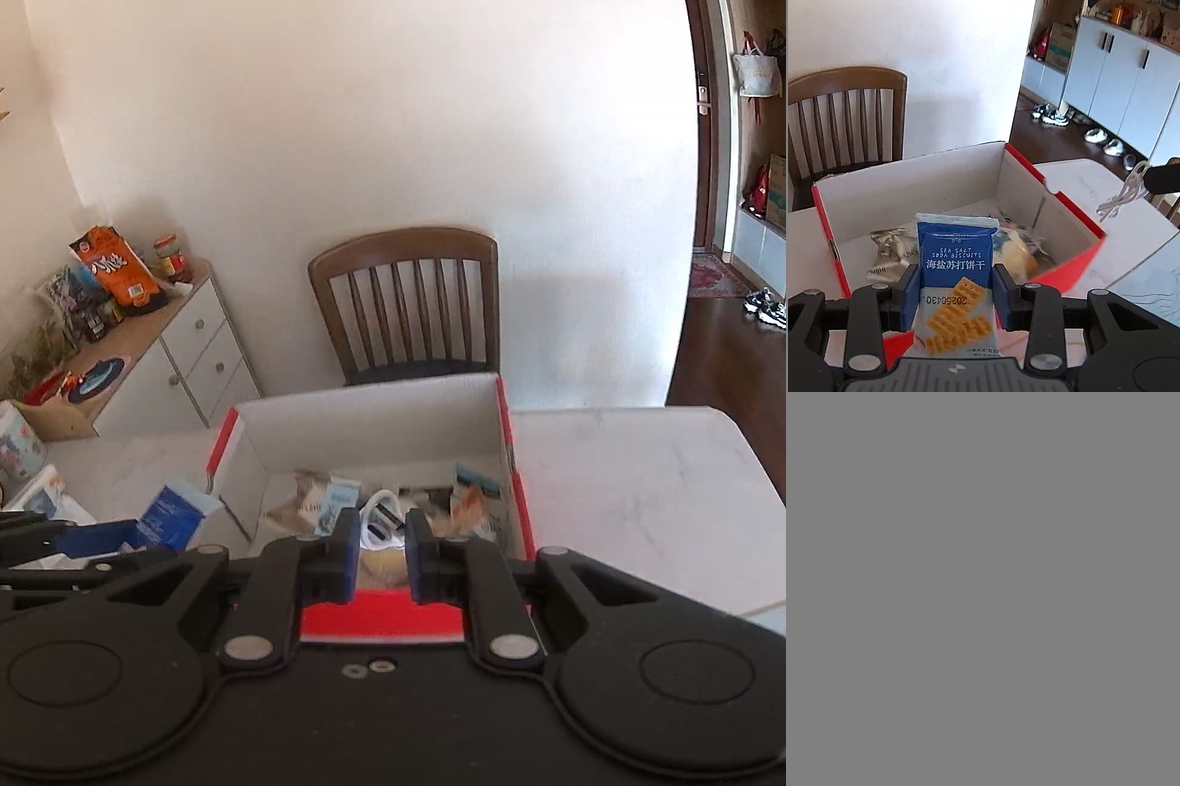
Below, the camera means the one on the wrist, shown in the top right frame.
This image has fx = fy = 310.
Query: What is the distance between the camera and the wooden chair seen at x=843, y=82?
Result: 87 cm
Query: What is the distance between the camera and the point at x=1080, y=20?
Result: 217 cm
Query: What is the distance between the camera and the point at x=925, y=46?
Result: 98 cm
Query: What is the distance between the camera and the point at x=1071, y=354?
Result: 32 cm
Query: What is the distance between the camera and the point at x=1123, y=140?
Result: 225 cm
Query: What is the distance between the camera and the point at x=1010, y=41?
Result: 114 cm
Query: When you look at this photo, can you tell me which of the two, the point at x=984, y=124 or the point at x=863, y=252, is positioned farther away from the camera that took it?
Result: the point at x=984, y=124
Query: Between the point at x=925, y=46 and the point at x=863, y=252, how far is it?
Result: 84 cm
